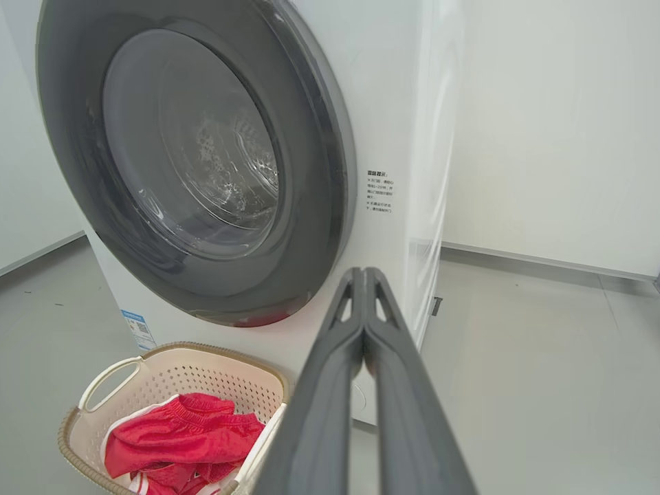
### need distance the point at [493, 84] to the point at [577, 39]
[A] 16.4 cm
[B] 34.6 cm
[C] 72.6 cm
A

### Depth check: which is nearer the camera, the point at [102, 185] or the point at [461, 243]?
[A] the point at [102, 185]
[B] the point at [461, 243]
A

### What's the camera depth reading for the point at [436, 82]?
[A] 6.1 cm
[B] 11.1 cm
[C] 36.0 cm
[D] 20.0 cm
C

### Figure out whether the point at [247, 184] or the point at [577, 39] is nearer the camera.
[A] the point at [577, 39]
[B] the point at [247, 184]
B

### Tell me the distance between the camera and the point at [493, 84].
[A] 73.9 cm
[B] 37.4 cm
A

### depth of the point at [582, 257]
[A] 82.1 cm
[B] 37.4 cm
[C] 396.1 cm
[D] 180.4 cm
A

### Between the point at [461, 243] and the point at [436, 82], how far is it?
[A] 66.7 cm
[B] 165.6 cm
[C] 105.0 cm
A

